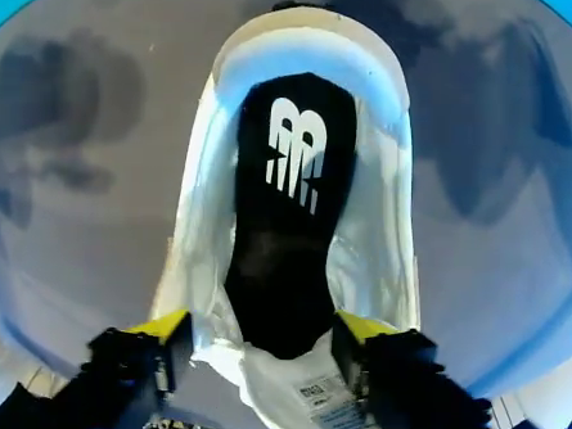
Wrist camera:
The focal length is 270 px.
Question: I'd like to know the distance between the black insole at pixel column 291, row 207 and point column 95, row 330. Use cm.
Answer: 31.4 centimeters

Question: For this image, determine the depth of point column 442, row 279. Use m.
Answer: 0.213 meters

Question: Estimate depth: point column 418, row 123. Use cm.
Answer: 16.3 centimeters

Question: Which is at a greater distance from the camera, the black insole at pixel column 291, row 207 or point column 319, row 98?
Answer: the black insole at pixel column 291, row 207

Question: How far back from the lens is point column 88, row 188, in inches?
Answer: 7.3 inches

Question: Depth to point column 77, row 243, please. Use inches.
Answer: 8.2 inches

